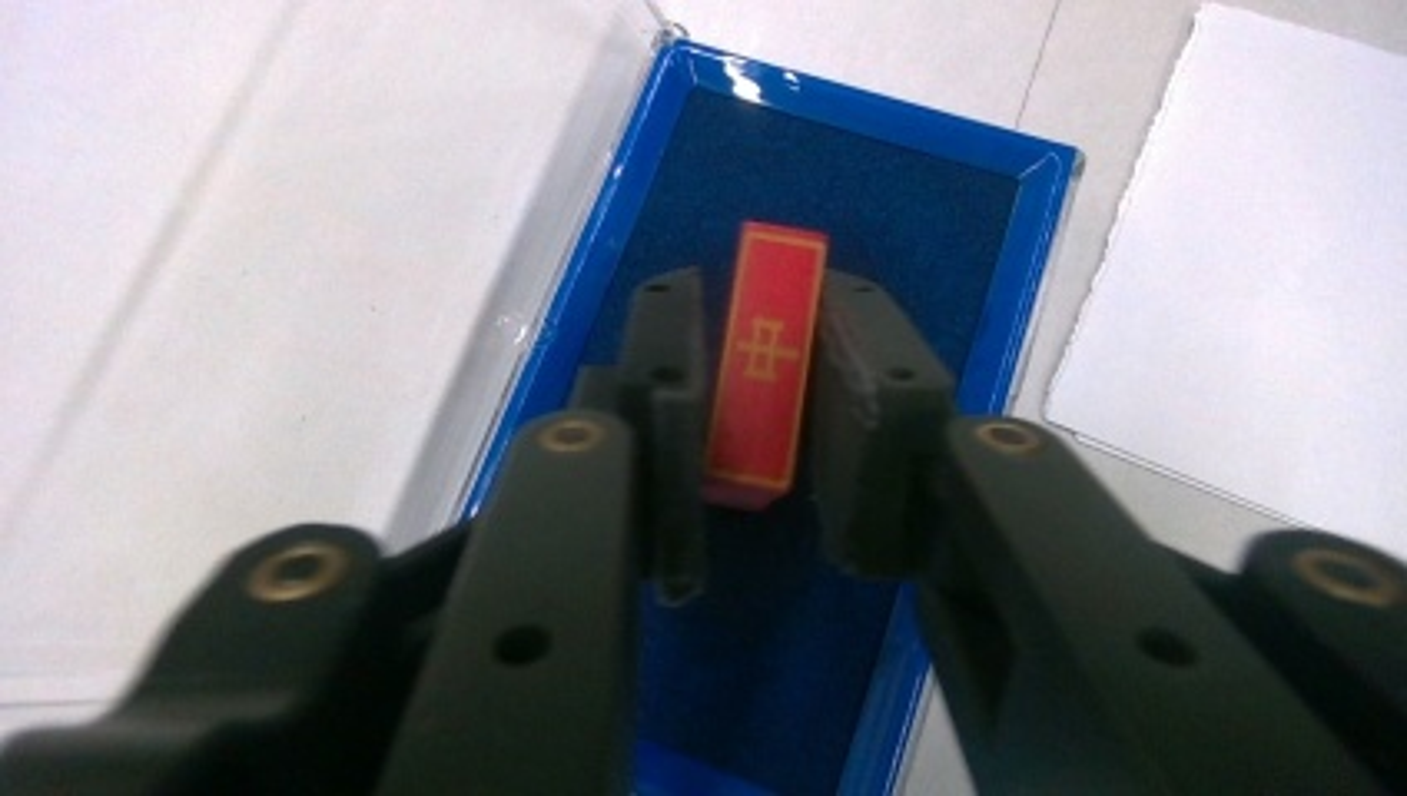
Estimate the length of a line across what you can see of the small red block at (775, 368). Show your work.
True size: about 1.2 cm
Endpoints: (722, 360), (807, 373)
Apparent size = sqrt((807 - 722)^2 + (373 - 360)^2) = 86 px
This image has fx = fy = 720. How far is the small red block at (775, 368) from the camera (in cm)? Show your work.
Depth = focal length * true size / apparent size = 720 * 1.2 / 86 = 10.0 cm
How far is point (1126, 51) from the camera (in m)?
0.154
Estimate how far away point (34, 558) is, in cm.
14.5
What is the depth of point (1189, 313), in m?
0.140
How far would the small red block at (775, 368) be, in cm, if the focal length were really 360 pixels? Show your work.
Depth = focal length * true size / apparent size = 360 * 1.2 / 86 = 5.0 cm
